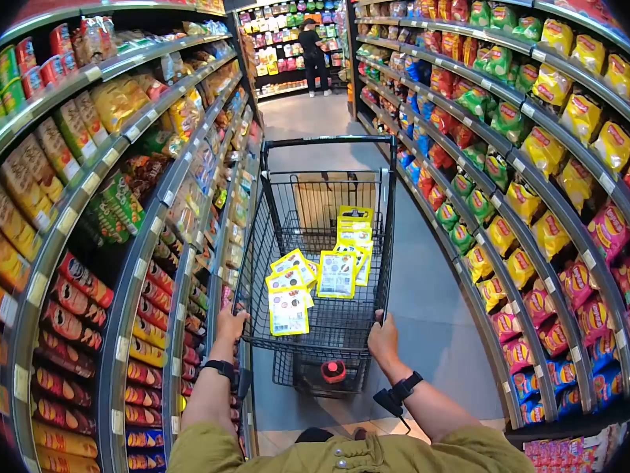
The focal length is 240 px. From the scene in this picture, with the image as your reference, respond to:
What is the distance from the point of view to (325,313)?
1.178 meters

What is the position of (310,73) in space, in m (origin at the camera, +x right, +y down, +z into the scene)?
(-0.084, -3.391, 4.235)

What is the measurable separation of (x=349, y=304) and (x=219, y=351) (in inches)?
34.95

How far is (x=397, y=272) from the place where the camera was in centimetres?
171.7

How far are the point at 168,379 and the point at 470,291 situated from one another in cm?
162.0

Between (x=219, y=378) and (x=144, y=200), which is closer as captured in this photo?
(x=219, y=378)

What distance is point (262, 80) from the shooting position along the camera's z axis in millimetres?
4732

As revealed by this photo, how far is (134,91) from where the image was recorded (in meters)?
0.593

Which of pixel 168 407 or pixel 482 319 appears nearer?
pixel 168 407

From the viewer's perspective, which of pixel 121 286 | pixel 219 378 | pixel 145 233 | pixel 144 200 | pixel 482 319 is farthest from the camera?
pixel 482 319

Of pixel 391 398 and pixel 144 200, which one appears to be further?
pixel 144 200

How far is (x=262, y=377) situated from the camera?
1.262 meters

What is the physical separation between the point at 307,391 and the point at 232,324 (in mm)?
849

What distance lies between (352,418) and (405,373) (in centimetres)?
99.0

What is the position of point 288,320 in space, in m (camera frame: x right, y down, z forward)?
(-0.081, 0.255, 0.704)

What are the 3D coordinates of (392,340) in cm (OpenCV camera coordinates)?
(15.9, 21.1, 44.5)

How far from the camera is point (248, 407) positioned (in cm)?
101.5

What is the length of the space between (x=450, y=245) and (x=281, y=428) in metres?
1.612

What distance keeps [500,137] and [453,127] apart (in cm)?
53.4

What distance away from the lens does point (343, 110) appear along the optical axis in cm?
363.0

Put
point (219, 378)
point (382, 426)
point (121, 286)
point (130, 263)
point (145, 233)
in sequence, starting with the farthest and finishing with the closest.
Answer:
point (382, 426), point (145, 233), point (130, 263), point (121, 286), point (219, 378)

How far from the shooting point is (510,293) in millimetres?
927

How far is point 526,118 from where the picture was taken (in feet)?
2.288
